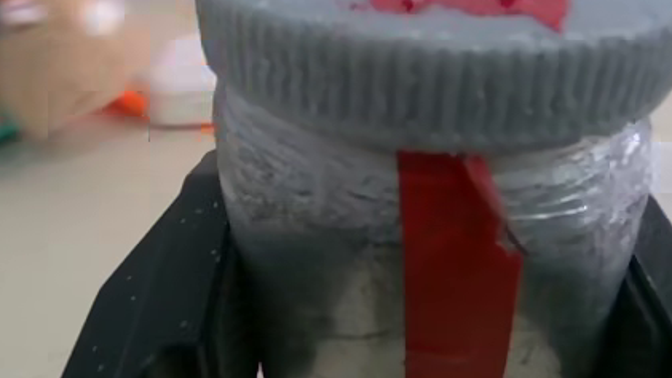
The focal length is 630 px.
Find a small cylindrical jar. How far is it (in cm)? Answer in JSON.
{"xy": [296, 51], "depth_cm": 5.3}
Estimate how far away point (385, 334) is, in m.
0.060
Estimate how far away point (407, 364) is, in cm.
6.1
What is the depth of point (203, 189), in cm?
7.5
